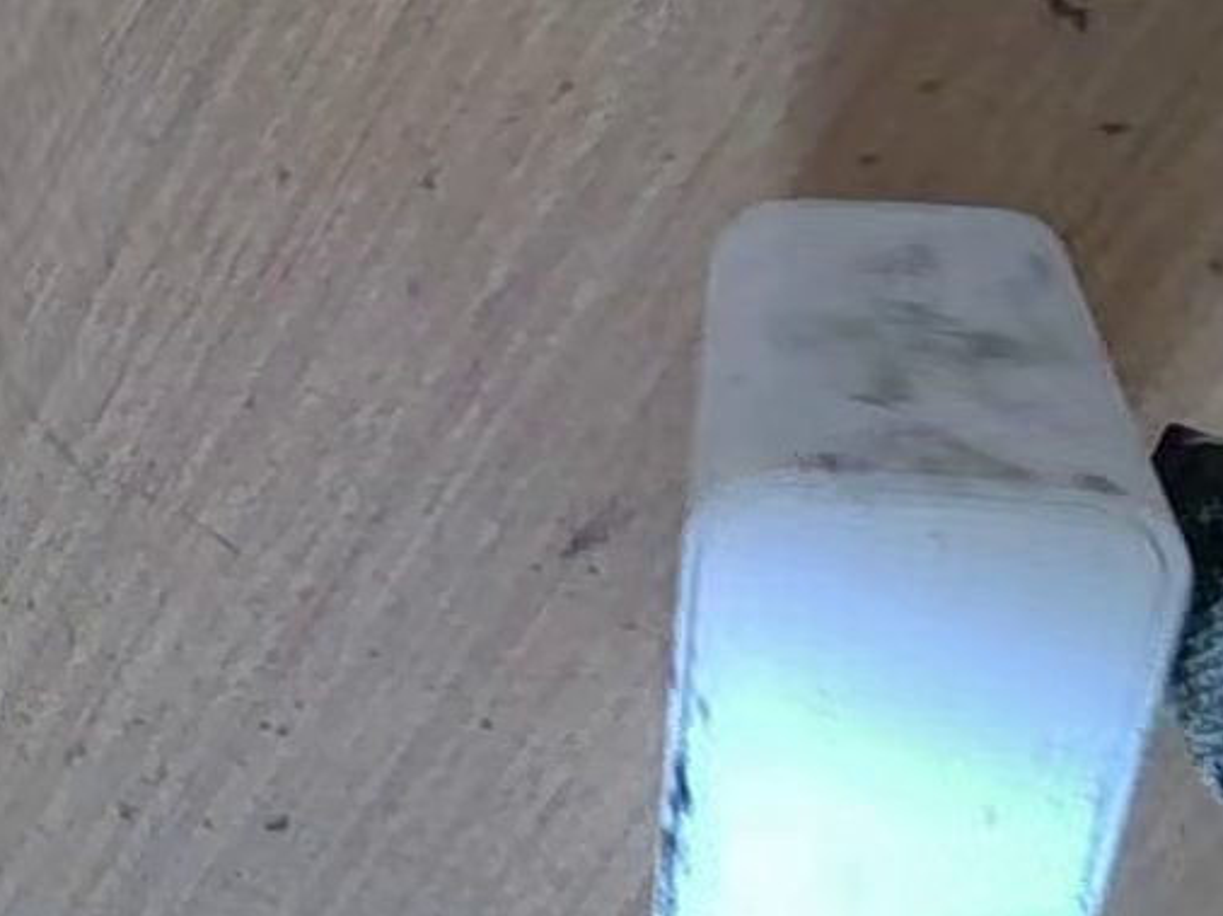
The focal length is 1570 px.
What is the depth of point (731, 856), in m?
0.100
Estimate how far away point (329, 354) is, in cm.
14.3
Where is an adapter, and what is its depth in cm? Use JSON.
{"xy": [907, 784], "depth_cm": 9.6}
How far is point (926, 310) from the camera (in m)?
0.111
